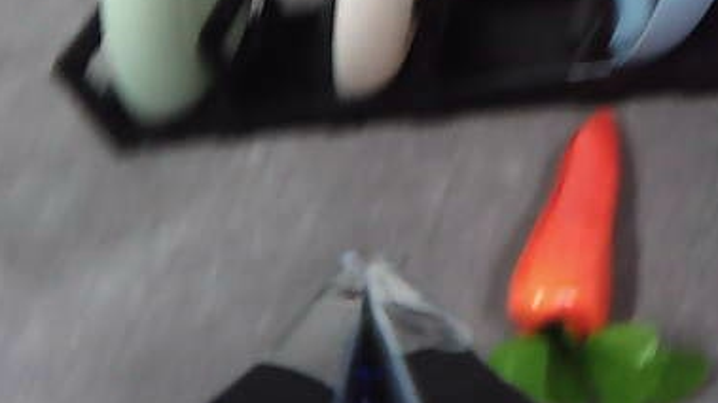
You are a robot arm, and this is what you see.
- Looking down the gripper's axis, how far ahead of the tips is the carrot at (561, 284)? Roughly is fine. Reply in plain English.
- To be level with the carrot at (561, 284), the gripper must still advance 0.17 meters.
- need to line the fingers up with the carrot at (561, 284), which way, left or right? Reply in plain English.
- Relative to the end effector, the carrot at (561, 284) falls on the right.
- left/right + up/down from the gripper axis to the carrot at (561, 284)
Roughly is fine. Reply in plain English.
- The alignment correction needed for the carrot at (561, 284) in gripper coordinates is 0.08 meters to the right and 0.11 meters down.
